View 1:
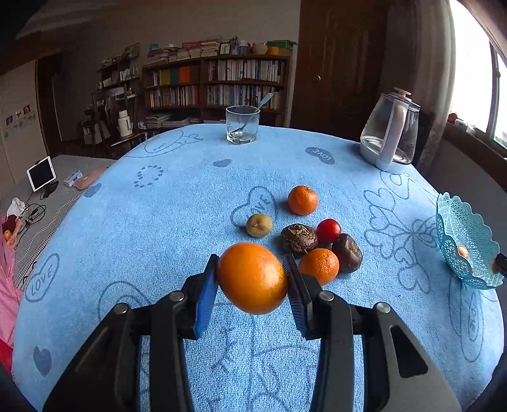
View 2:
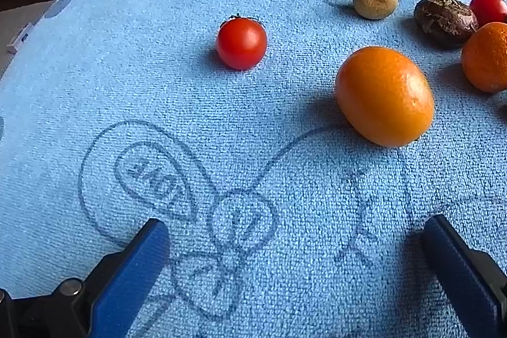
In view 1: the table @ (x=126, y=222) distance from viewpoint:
8.2 in.
